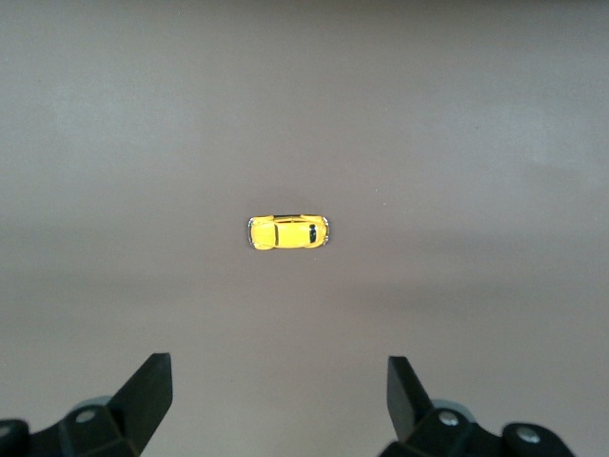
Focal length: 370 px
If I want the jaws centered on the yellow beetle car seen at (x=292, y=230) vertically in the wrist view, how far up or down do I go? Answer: 0.8 inches up
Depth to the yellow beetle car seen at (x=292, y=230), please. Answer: 19.6 inches
